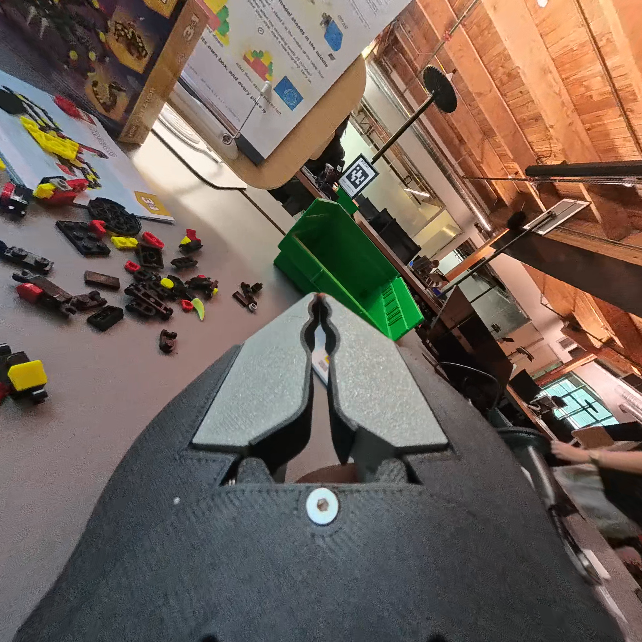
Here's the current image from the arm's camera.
Does the camera see pixel <621, 181> from a shorter distance than pixel <119, 205>?
no

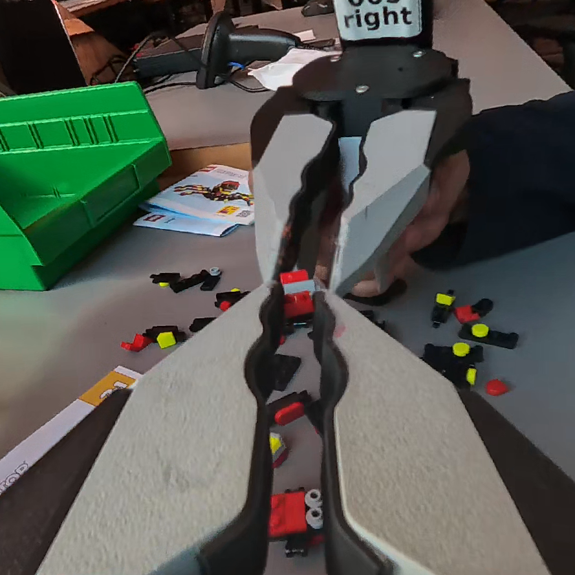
Does the camera see pixel <425, 166> from a shorter distance than pixel <503, 450>?
no

